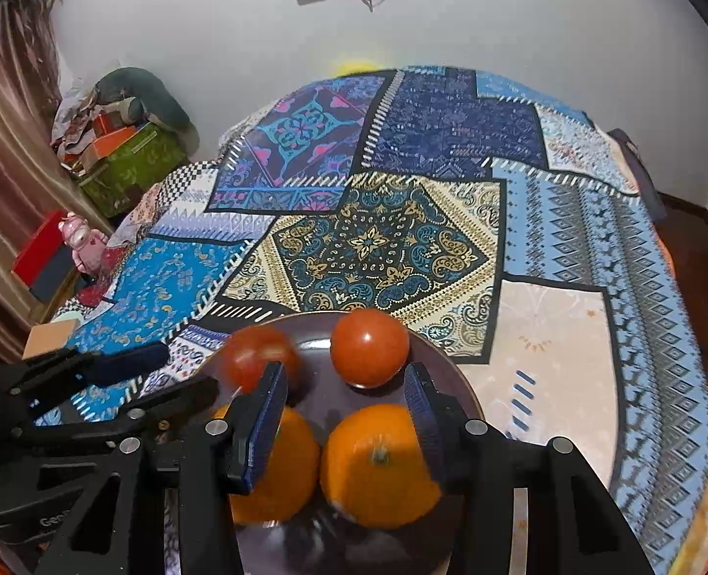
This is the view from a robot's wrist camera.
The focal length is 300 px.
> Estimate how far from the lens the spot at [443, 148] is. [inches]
12
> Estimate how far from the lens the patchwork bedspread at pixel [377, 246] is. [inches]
10
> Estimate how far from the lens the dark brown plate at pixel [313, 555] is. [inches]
4
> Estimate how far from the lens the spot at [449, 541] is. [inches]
4
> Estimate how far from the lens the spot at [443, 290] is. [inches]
9
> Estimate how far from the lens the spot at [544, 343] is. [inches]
7
